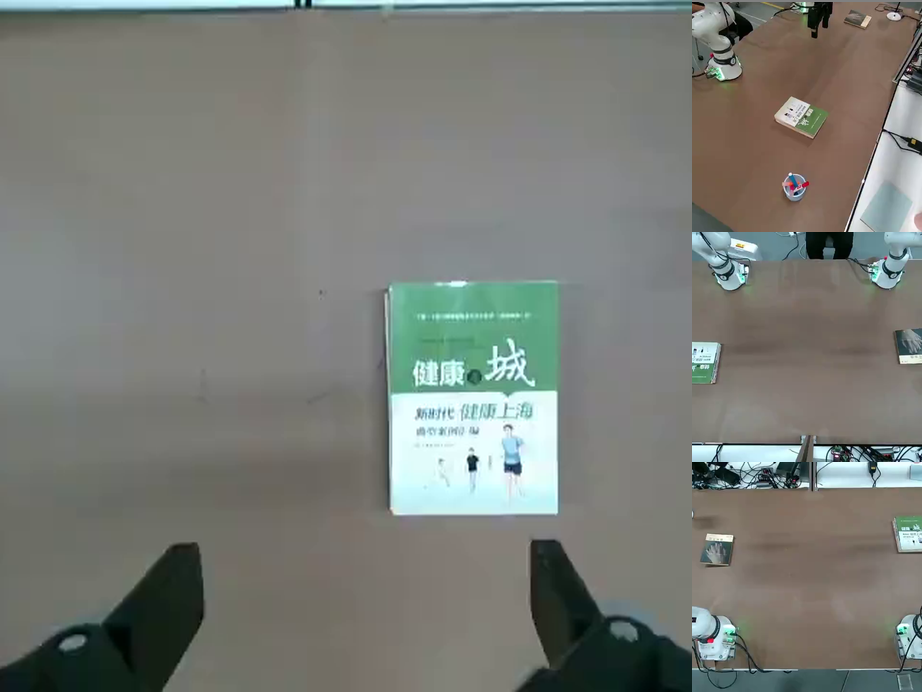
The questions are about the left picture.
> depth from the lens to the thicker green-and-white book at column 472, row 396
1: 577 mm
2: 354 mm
1: 577 mm
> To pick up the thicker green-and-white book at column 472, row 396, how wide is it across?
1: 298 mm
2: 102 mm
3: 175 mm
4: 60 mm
3: 175 mm
